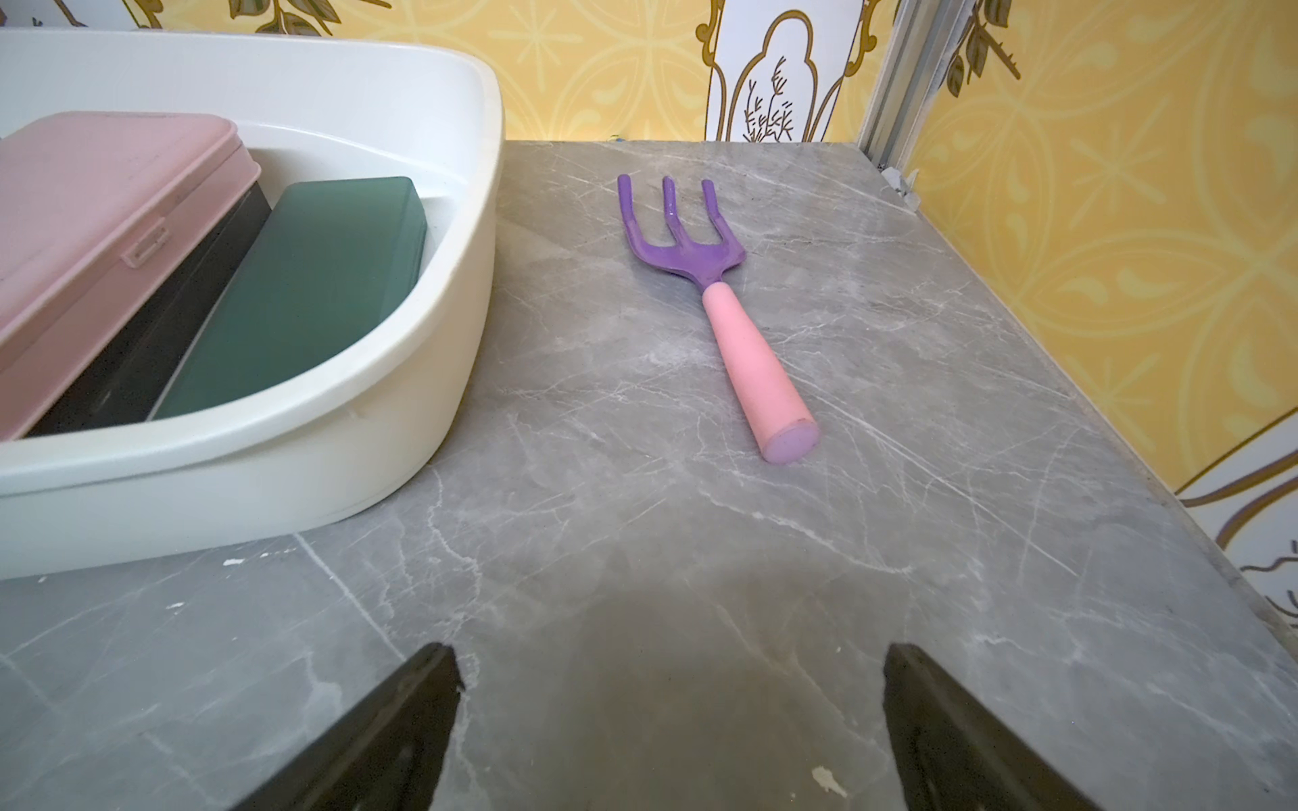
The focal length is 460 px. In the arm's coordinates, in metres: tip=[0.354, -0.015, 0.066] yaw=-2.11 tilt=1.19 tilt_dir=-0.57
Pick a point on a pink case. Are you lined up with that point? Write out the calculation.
Pink case: pixel (119, 187)
Where the gripper would land if lowered straight down: (646, 727)
Error right in the picture: about -0.236 m
Error up in the picture: about 0.170 m
Picture right, in the arm's axes = (cos(yaw), sin(yaw)) = (cos(-2.11), sin(-2.11)) = (-0.513, -0.858)
Picture up, in the arm's axes = (-sin(yaw), cos(yaw)) = (0.858, -0.513)
Move = error right * picture right + error up * picture up = -0.236 * (-0.513, -0.858) + 0.170 * (0.858, -0.513) = (0.267, 0.115) m
New position = tip + move = (0.354, -0.015) + (0.267, 0.115) = (0.621, 0.100) m
Distance to move = sqrt(0.267^2 + 0.115^2) = 0.291 m
Lined up (within 0.02 m)? 0.291 >= 0.02, so no
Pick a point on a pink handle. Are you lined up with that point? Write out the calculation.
Pink handle: pixel (781, 424)
Where the gripper would land if lowered straight down: (646, 727)
Error right in the picture: about 0.054 m
Error up in the picture: about 0.097 m
Picture right, in the arm's axes = (cos(yaw), sin(yaw)) = (cos(-2.11), sin(-2.11)) = (-0.513, -0.858)
Picture up, in the arm's axes = (-sin(yaw), cos(yaw)) = (0.858, -0.513)
Move = error right * picture right + error up * picture up = 0.054 * (-0.513, -0.858) + 0.097 * (0.858, -0.513) = (0.056, -0.096) m
New position = tip + move = (0.354, -0.015) + (0.056, -0.096) = (0.410, -0.111) m
Distance to move = sqrt(0.056^2 + (-0.096)^2) = 0.111 m
Lined up (within 0.02 m)? 0.111 >= 0.02, so no
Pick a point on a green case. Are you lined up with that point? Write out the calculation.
Green case: pixel (326, 274)
Where the gripper would land if lowered straight down: (646, 727)
Error right in the picture: about -0.158 m
Error up in the picture: about 0.162 m
Picture right, in the arm's axes = (cos(yaw), sin(yaw)) = (cos(-2.11), sin(-2.11)) = (-0.513, -0.858)
Picture up, in the arm's axes = (-sin(yaw), cos(yaw)) = (0.858, -0.513)
Move = error right * picture right + error up * picture up = -0.158 * (-0.513, -0.858) + 0.162 * (0.858, -0.513) = (0.220, 0.052) m
New position = tip + move = (0.354, -0.015) + (0.220, 0.052) = (0.574, 0.037) m
Distance to move = sqrt(0.220^2 + 0.052^2) = 0.226 m
Lined up (within 0.02 m)? 0.226 >= 0.02, so no
